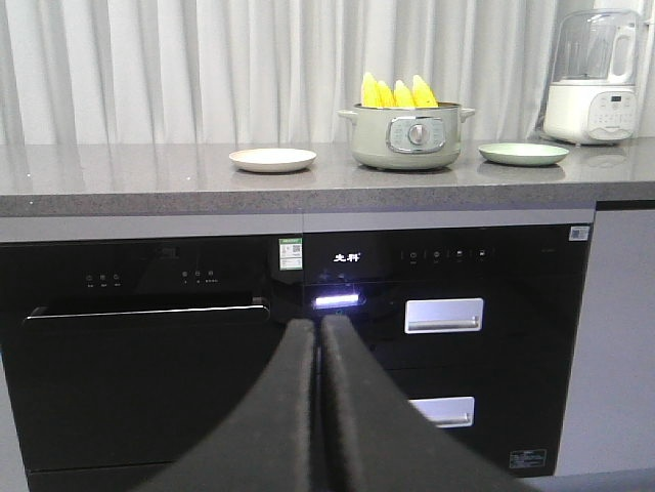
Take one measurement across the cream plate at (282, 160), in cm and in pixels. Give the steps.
Actual span ≈ 16.8 cm
Opposite edges: (232, 160), (312, 160)
Apparent span = 312 - 232 = 80 px
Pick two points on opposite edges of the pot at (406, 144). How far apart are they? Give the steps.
Actual span ≈ 12.3 cm
Opposite edges: (406, 107), (407, 169)
Apparent span = √((407 - 406)² + (169 - 107)²) = 62 px
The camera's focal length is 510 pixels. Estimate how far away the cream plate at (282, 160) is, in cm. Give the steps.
Depth = focal length · actual span / apparent span = 510 · 16.8 / 80 = 107.1 cm
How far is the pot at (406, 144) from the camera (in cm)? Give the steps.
Depth = focal length · actual span / apparent span = 510 · 12.3 / 62 = 101.2 cm
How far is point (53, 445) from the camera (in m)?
1.04
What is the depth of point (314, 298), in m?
1.01
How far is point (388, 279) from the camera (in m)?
1.02
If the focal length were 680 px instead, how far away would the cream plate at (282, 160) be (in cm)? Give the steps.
Depth = focal length · actual span / apparent span = 680 · 16.8 / 80 = 142.8 cm
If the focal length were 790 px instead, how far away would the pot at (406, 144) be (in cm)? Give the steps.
Depth = focal length · actual span / apparent span = 790 · 12.3 / 62 = 156.7 cm
